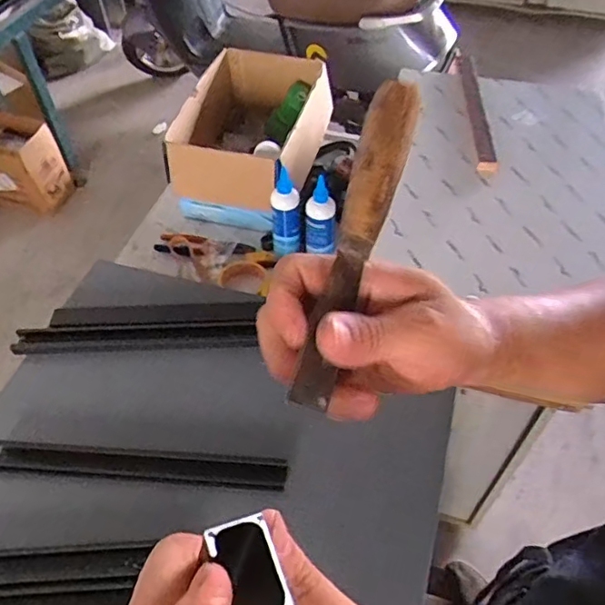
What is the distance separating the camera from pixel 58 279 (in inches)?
70.95

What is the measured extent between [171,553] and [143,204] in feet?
5.895

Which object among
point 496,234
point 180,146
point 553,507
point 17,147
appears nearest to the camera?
point 496,234

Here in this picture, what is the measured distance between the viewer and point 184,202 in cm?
101.1

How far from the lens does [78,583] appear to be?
62.3cm

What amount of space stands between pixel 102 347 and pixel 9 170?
4.140 feet

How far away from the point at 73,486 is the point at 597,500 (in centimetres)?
110.8

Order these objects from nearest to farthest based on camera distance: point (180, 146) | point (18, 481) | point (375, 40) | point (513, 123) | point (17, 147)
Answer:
point (18, 481), point (180, 146), point (513, 123), point (17, 147), point (375, 40)

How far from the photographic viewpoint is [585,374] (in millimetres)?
376

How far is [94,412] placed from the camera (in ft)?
2.550

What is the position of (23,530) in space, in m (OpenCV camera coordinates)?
(-0.330, 0.270, 0.664)

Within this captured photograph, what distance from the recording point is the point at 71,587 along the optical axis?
2.038 feet

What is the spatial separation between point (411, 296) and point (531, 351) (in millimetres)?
109

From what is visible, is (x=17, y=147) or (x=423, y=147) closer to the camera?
(x=423, y=147)

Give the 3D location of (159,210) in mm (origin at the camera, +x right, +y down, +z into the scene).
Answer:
(-260, -167, 1020)

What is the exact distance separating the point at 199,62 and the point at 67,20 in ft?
1.939

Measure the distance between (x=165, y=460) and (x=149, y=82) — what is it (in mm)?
2123

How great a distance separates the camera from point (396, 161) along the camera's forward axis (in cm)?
25.4

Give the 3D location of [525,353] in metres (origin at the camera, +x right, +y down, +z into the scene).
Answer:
(0.127, 0.029, 0.321)

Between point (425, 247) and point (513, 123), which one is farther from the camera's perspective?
point (513, 123)

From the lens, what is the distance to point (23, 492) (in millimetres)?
692

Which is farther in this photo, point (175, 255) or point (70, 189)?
point (70, 189)

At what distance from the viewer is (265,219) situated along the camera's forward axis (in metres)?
1.016
